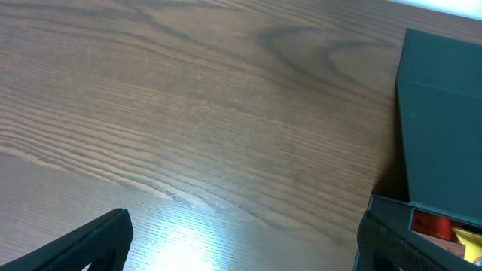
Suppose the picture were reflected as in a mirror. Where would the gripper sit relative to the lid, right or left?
right

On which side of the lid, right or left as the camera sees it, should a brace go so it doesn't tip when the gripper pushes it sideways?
right

